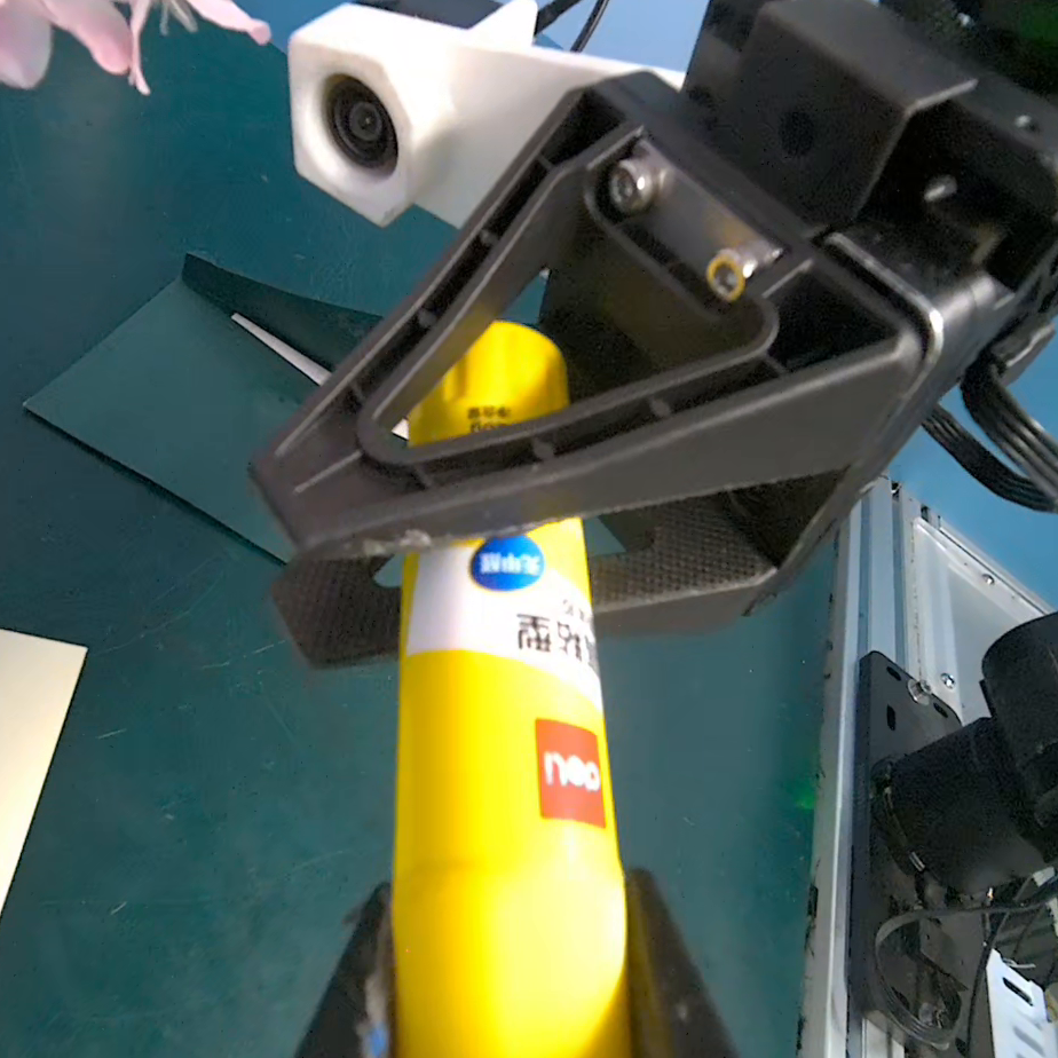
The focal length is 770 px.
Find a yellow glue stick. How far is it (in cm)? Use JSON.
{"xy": [510, 894], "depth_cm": 7.8}
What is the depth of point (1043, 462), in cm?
12.2
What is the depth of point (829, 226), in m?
0.12
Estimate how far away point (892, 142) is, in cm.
10.7
